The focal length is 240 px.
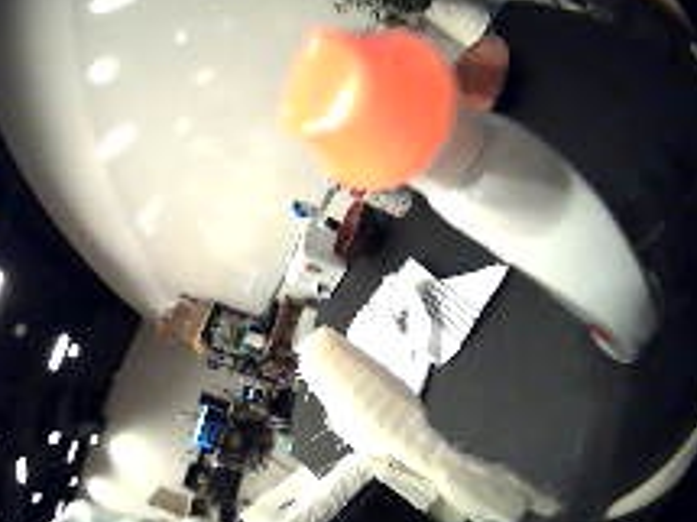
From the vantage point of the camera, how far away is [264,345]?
172.5 centimetres

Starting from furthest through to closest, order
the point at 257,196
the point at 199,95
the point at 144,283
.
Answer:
the point at 144,283 → the point at 257,196 → the point at 199,95

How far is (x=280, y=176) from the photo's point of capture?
0.948 meters

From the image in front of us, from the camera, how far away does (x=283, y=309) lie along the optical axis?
167.5cm

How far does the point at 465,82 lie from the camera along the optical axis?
1.376 ft

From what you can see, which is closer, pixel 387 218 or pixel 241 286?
pixel 387 218

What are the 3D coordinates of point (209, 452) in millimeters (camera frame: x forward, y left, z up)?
(3662, 2551, -3951)

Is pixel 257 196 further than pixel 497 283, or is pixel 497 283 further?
pixel 257 196

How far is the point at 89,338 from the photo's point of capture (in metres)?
2.981

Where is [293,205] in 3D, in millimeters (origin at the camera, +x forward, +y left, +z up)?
(793, 181, 185)

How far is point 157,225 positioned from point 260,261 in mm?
768

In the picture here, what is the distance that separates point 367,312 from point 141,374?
668.7 cm

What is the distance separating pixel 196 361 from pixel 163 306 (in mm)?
2695

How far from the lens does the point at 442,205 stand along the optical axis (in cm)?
8.2

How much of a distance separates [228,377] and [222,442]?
176.3 centimetres

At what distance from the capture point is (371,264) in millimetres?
694

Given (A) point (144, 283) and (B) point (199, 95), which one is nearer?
(B) point (199, 95)

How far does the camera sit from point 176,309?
2184 millimetres

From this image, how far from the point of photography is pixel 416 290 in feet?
1.117

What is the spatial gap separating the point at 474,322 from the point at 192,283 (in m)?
2.287

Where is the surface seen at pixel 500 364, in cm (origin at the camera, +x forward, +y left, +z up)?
(24.5, -17.1, -11.4)

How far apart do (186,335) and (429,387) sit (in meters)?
2.493

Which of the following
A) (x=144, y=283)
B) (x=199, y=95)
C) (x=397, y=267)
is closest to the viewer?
(x=397, y=267)
